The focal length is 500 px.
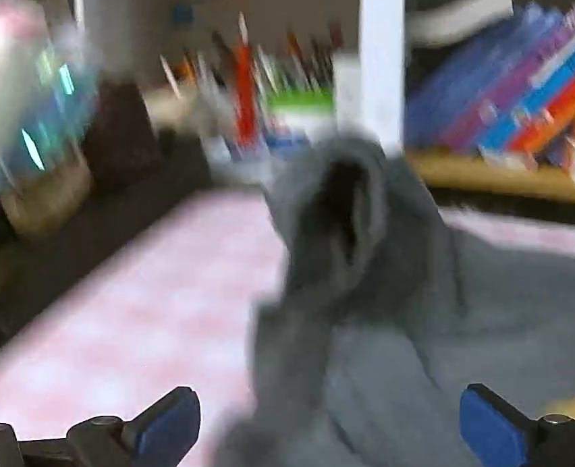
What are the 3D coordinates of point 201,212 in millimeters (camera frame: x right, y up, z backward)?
(-92, 23, -535)

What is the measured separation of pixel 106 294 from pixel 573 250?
414 millimetres

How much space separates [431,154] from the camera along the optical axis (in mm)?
568

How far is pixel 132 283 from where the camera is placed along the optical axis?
39.4 centimetres

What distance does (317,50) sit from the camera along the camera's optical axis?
727mm

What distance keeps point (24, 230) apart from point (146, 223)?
122mm

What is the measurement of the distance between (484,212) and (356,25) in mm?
317

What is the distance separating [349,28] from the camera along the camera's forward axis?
663 mm

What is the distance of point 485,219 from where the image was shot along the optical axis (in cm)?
48.8

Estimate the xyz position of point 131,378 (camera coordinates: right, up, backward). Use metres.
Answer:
(-0.094, -0.084, -0.282)

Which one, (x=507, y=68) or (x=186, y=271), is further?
(x=507, y=68)

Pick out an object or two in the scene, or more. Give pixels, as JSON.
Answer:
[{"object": "sweatshirt", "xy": [466, 319]}]

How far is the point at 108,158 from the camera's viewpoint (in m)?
0.48

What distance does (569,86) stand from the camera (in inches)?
19.78

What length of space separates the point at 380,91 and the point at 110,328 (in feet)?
1.12

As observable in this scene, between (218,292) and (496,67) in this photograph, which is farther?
(496,67)

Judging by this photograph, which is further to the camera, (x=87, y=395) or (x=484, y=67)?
(x=484, y=67)

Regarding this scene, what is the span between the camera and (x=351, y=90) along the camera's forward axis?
1.867 feet
